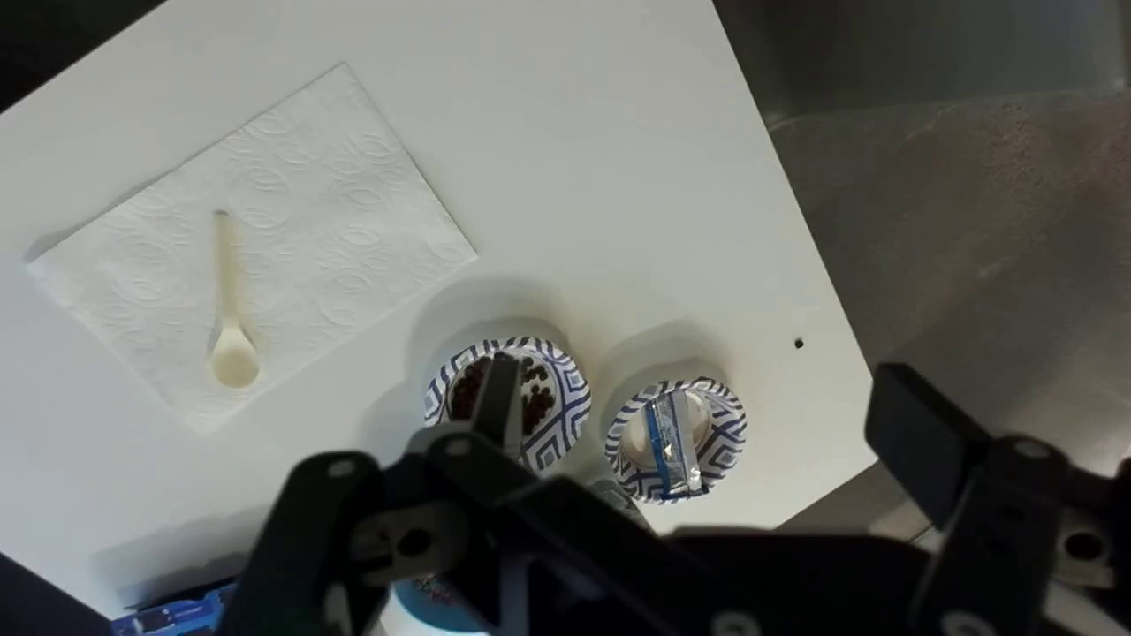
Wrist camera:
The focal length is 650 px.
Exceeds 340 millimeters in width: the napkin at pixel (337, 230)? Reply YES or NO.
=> NO
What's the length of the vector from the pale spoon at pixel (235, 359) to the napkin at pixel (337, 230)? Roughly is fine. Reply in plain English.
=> ~139 millimeters
